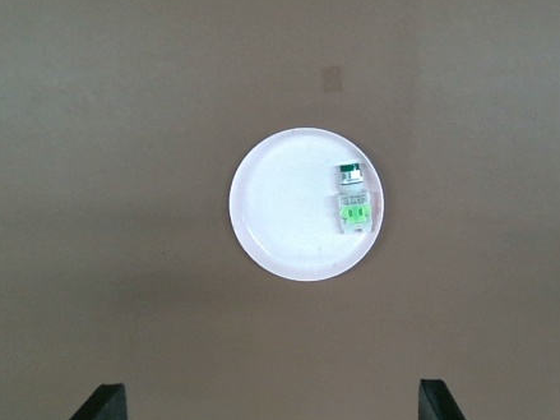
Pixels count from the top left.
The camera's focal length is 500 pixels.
Question: The point at (81,183) to the point at (171,194), how far in inches?
Answer: 4.6

Question: Give the depth of the point at (171,194) relative to the camera. Answer in inches.
Answer: 24.4

Question: From this vantage point, how far off is the point at (114,199) in inches?
Answer: 24.8

Question: please estimate depth for the point at (558,69)
Answer in inches.
Answer: 21.5

Question: Tell me the distance between the camera and the point at (112,253). Answer in inches.
Answer: 25.2

Question: Tell me the distance from the viewpoint to the point at (227,105). Answer in inches.
Answer: 23.4

Question: how far is it the point at (114,199) to the point at (84,181)
Answer in inches.
Answer: 1.7

Question: Give me the direct distance from the point at (227,105) to the point at (558,69). Answer in inches.
Answer: 15.2

